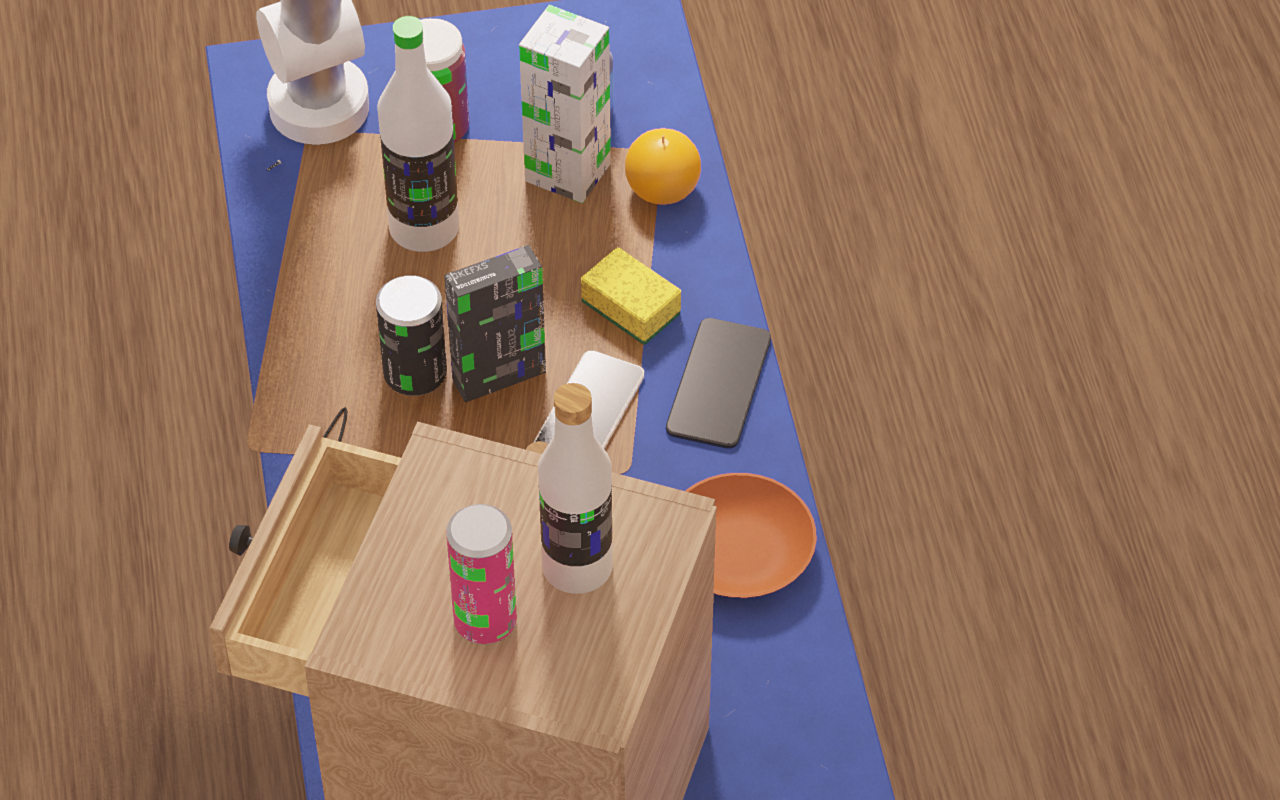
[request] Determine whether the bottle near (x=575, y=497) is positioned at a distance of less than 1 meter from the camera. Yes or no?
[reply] No.
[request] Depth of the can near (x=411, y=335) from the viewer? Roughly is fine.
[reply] 3.1 meters.
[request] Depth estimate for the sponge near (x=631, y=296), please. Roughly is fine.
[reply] 3.2 meters.
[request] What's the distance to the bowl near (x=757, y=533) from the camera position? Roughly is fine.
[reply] 3.1 meters.
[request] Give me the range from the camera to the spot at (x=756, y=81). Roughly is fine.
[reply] 4.5 meters.
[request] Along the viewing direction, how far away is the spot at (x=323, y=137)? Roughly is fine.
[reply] 3.4 meters.
